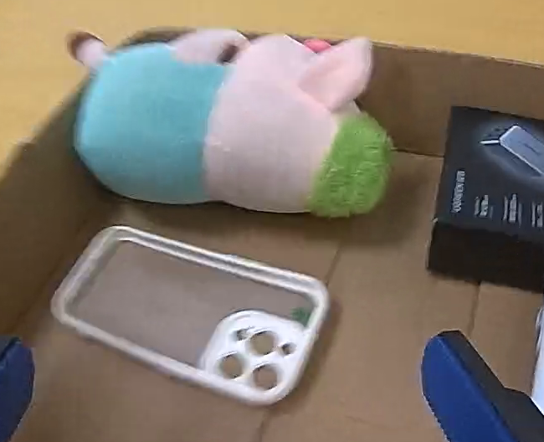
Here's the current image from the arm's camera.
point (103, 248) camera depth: 13 in
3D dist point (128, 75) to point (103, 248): 4 in
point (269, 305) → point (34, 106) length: 13 in
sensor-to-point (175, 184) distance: 12 in
